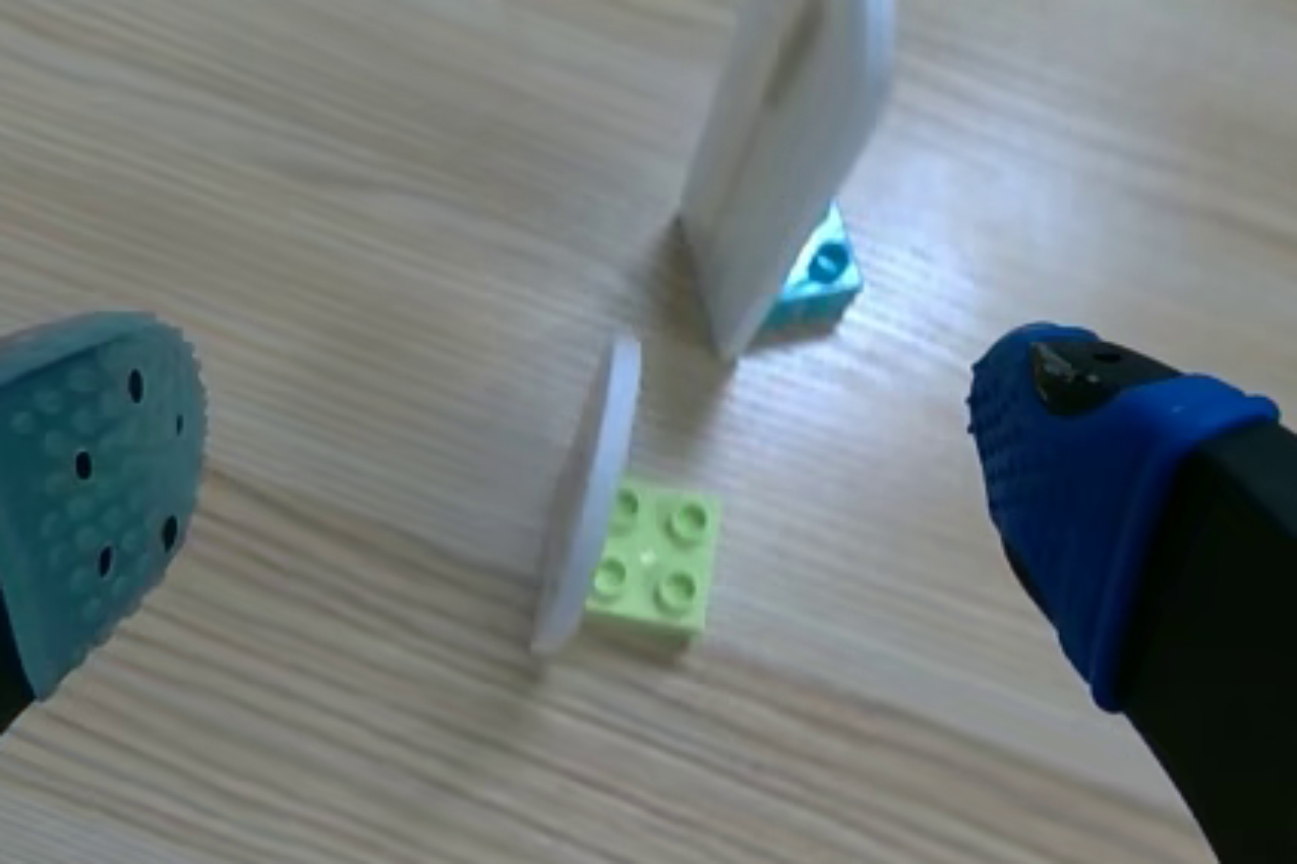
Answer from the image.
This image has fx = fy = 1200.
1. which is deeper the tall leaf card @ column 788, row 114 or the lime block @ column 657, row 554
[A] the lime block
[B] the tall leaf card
A
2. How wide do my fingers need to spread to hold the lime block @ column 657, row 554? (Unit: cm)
3 centimetres
